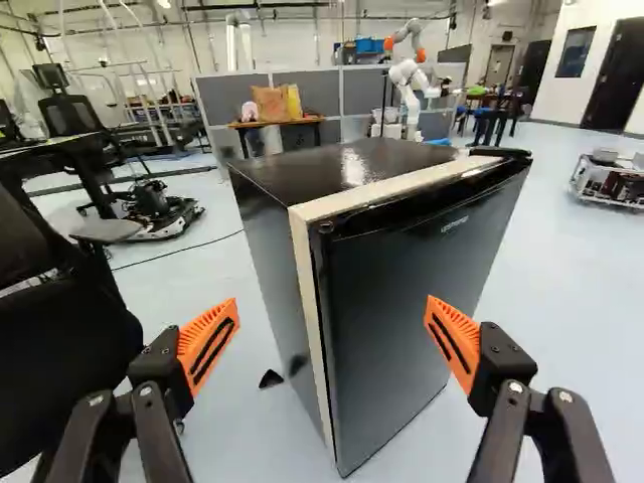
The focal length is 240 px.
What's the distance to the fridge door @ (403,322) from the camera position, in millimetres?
approx. 416 millimetres
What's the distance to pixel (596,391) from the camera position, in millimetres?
approx. 816 millimetres
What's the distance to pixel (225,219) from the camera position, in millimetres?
approx. 2235 millimetres
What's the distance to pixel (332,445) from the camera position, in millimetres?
approx. 593 millimetres
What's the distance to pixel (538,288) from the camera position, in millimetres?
approx. 1267 millimetres
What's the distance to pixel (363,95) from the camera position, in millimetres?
approx. 2981 millimetres
